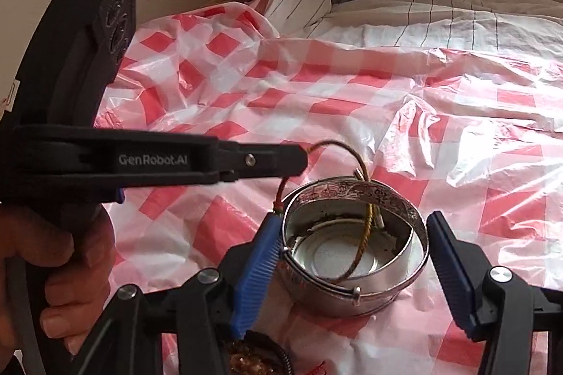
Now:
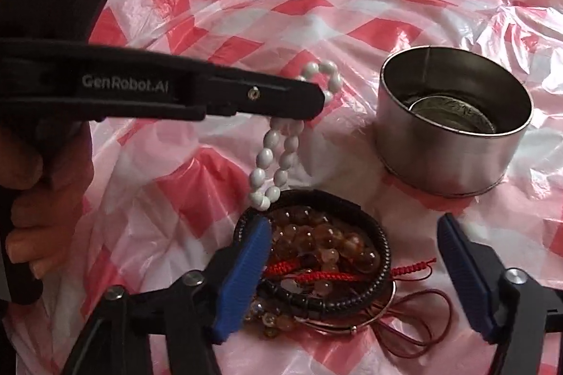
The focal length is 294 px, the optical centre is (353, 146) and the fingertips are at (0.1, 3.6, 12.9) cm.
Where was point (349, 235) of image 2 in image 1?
[256, 363]
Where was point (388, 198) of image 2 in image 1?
[295, 327]
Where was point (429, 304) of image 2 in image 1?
out of view
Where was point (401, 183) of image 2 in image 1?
[305, 313]
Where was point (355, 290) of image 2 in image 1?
out of view
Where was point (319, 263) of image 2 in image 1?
out of view
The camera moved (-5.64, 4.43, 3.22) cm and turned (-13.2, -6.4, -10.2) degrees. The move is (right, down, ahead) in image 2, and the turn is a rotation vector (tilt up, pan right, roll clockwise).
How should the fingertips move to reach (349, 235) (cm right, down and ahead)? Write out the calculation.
Same point in image 1: (256, 363)
Lens distortion: too large to triangulate
Depth by eye ≈ 12.9 cm
Right of the camera = (x - centre x) * depth / focal length = (349 - 353) * 12.9 / 294 = -0.2 cm
Down from the camera = (y - centre y) * depth / focal length = (235 - 146) * 12.9 / 294 = 3.9 cm
Offset = (right, down, depth) - fingertips = (-0.2, 3.9, 12.9) - (0.1, 3.6, 12.9) = (-0.3, 0.3, 0.0) cm
Between the fingers? yes
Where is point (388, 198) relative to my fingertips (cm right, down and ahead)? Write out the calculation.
Same point in image 1: (295, 327)
Lens distortion: too large to triangulate
Depth by eye ≈ 16.5 cm
Right of the camera = (x - centre x) * depth / focal length = (388 - 353) * 16.5 / 294 = 2.0 cm
Down from the camera = (y - centre y) * depth / focal length = (198 - 146) * 16.5 / 294 = 2.9 cm
Offset = (right, down, depth) - fingertips = (2.0, 2.9, 16.5) - (0.1, 3.6, 12.9) = (1.9, -0.7, 3.6) cm
Between the fingers? no
